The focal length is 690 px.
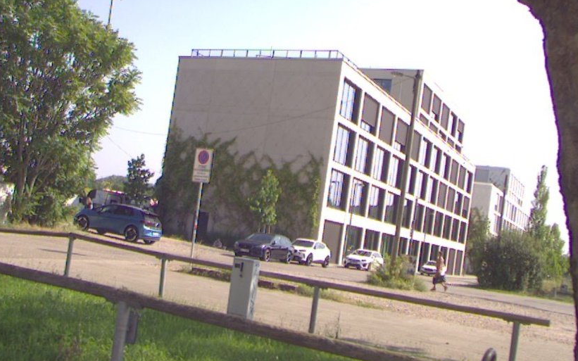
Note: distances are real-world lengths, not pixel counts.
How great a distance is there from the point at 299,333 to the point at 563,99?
15.3 feet

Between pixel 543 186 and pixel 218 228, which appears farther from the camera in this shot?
pixel 543 186

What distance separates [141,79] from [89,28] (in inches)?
108

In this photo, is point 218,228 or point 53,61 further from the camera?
point 218,228

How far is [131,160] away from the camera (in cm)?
5093

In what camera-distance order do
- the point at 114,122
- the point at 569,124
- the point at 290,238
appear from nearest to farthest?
the point at 569,124
the point at 114,122
the point at 290,238

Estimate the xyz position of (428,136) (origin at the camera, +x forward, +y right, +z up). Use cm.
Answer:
(7493, 1442, 443)

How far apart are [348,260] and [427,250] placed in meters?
33.2

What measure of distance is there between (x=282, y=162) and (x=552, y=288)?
25061 millimetres

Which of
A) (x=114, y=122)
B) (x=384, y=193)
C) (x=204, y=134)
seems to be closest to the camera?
(x=114, y=122)

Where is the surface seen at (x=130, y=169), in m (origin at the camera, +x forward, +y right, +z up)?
(51.12, -11.93, 0.81)

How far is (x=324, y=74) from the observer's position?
170 feet

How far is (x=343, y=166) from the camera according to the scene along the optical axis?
5351cm

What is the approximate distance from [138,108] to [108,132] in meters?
1.76

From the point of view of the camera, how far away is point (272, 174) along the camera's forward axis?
4638 cm

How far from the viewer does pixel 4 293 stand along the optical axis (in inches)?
314

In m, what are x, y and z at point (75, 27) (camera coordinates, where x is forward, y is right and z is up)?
(24.22, -7.59, 5.22)

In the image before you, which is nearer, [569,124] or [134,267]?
[569,124]

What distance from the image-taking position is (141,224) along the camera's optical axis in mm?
30623

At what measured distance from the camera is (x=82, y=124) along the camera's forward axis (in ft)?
85.6

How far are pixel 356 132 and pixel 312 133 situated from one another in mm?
5301

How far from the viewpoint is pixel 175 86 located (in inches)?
2257

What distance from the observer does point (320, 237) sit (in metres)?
50.8
